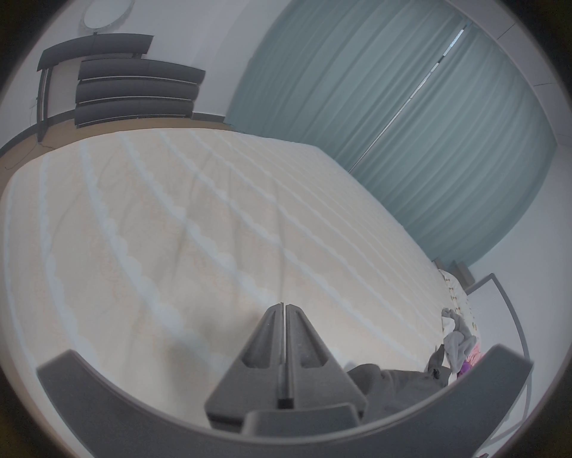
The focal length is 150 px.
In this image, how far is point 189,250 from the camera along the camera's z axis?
0.14 metres

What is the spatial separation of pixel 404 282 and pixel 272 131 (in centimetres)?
170.7

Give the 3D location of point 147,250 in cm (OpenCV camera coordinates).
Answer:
(-13.0, 2.0, 11.5)

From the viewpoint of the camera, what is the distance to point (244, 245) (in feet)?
0.59

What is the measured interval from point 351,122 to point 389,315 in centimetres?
145.6

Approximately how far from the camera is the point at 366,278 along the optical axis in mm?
276

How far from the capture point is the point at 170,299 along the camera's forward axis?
0.10 metres

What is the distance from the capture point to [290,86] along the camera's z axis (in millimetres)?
1181

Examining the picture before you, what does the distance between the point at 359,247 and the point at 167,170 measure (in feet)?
1.32

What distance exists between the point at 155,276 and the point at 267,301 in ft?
0.35

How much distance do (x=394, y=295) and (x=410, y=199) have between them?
1290 millimetres

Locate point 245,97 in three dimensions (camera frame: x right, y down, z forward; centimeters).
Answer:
(-46.3, -152.7, 141.8)

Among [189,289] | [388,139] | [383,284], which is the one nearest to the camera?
[189,289]

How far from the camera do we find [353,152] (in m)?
1.23

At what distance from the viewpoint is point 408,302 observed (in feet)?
1.02

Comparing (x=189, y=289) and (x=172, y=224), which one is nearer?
(x=189, y=289)

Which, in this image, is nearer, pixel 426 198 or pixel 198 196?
pixel 198 196

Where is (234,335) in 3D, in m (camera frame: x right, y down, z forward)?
(-0.044, 0.091, 0.113)

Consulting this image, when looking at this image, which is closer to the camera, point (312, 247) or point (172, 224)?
point (172, 224)

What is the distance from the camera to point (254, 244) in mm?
190

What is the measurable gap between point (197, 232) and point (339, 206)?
15.42 inches

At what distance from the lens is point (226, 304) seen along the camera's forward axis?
5.00 inches

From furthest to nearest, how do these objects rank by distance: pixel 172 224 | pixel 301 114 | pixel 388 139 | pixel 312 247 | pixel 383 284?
pixel 301 114 → pixel 388 139 → pixel 383 284 → pixel 312 247 → pixel 172 224
